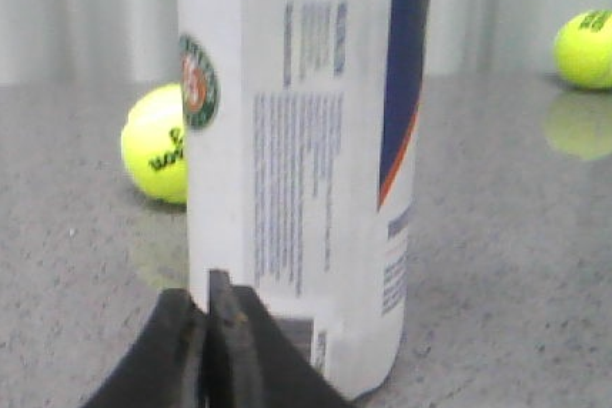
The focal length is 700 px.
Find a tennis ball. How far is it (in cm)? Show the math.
Position in the image: (599, 47)
Edge pixels: (599, 10), (599, 87)
Span in pixels = 87 - 10 = 77 px
Physical span: about 6.2 cm
Distance from the camera = focal length * physical span / span in pixels = 700 * 6.2 / 77 = 56.4 cm
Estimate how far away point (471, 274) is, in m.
0.32
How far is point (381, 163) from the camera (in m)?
0.20
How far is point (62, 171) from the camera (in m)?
0.45
